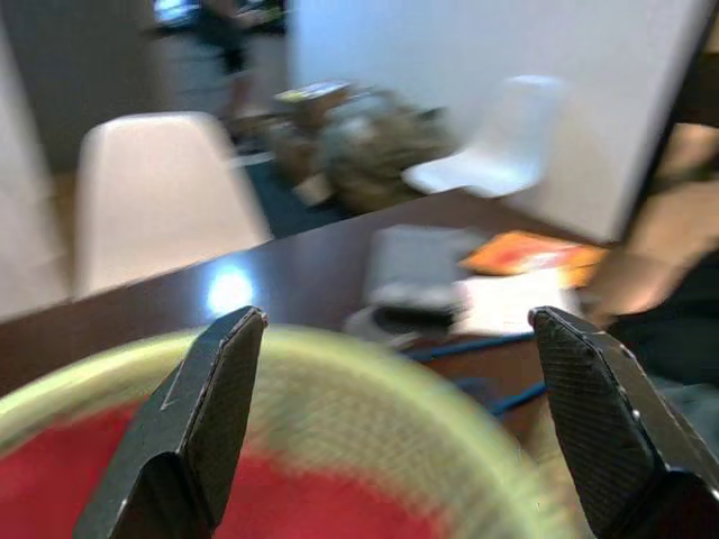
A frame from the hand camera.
depth order the spot at (x=396, y=384) vs the spot at (x=426, y=253) - farther	the spot at (x=426, y=253)
straight-line distance the spot at (x=508, y=487) to the spot at (x=383, y=300)	25 cm
the spot at (x=264, y=453) depth value	29 cm
the spot at (x=291, y=494) depth	27 cm
